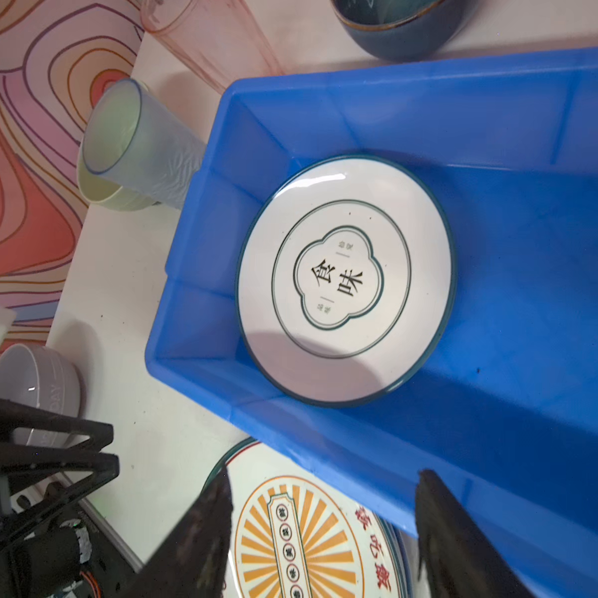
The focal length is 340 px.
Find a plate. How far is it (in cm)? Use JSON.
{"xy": [348, 264], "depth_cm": 29.3}
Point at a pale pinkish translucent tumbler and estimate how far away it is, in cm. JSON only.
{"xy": [211, 34], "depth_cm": 28.5}
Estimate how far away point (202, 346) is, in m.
0.307
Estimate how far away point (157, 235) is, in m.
0.458
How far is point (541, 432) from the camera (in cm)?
22.4
